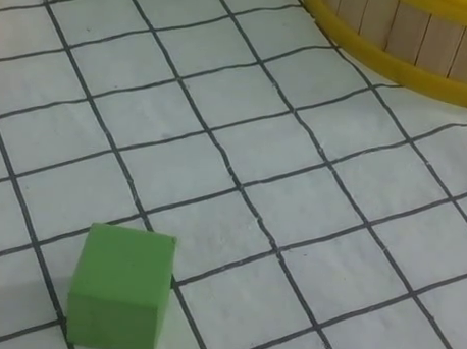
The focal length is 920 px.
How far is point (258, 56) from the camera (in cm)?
51.2
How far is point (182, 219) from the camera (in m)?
0.417
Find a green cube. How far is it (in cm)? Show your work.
Position in the image: (123, 266)
Edges: (72, 280), (168, 298)
Apparent size = √((168 − 72)² + (298 − 280)²) = 98 px
Real size ≈ 3.6 cm
Distance = focal length × real size ÷ apparent size = 920 × 3.6 ÷ 98 = 33.8 cm
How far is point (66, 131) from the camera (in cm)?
44.6
